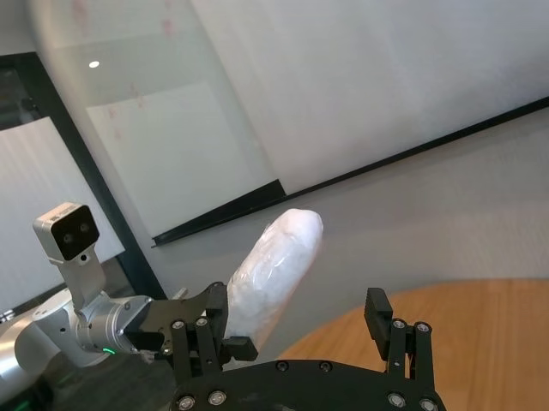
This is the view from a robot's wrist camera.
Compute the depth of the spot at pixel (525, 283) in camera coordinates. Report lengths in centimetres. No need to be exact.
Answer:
Its depth is about 49 cm.
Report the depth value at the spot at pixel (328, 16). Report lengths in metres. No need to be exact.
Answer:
The spot at pixel (328, 16) sits about 0.54 m away.
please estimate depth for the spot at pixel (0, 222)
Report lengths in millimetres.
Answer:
Maybe 1962 mm.
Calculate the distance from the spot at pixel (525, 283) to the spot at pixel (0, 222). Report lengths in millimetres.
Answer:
The distance is about 2461 mm.
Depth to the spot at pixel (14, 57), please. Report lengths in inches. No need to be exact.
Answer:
85 in, roughly.
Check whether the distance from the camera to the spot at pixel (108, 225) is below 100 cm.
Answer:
No
